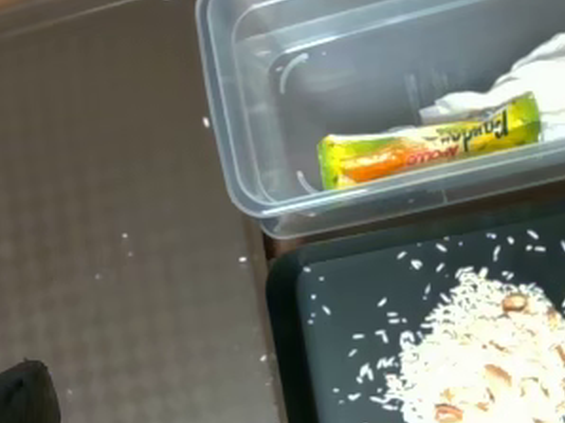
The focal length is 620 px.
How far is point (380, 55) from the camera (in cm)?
40.7
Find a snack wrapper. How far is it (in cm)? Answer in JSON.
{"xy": [359, 158], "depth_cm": 37.2}
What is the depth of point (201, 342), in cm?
39.8
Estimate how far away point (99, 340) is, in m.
0.407
